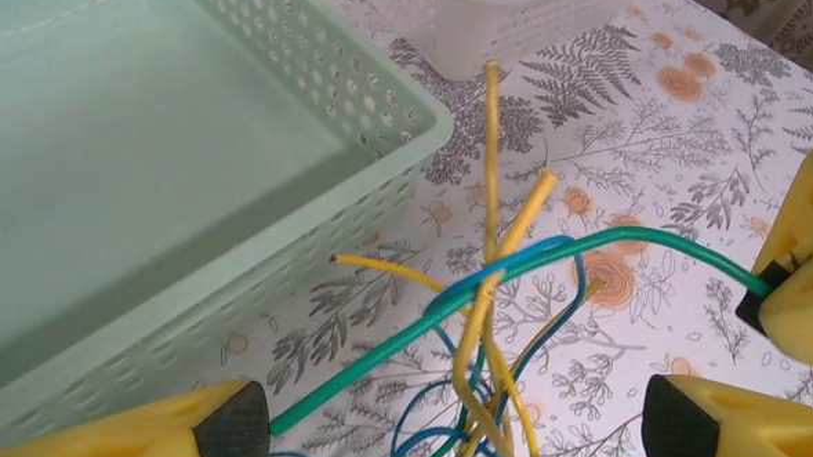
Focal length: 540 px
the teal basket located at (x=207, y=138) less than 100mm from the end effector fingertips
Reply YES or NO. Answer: NO
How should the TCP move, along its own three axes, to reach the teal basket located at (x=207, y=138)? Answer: 146mm to the left, 33mm down, 238mm forward
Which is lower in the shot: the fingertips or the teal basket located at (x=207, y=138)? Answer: the fingertips
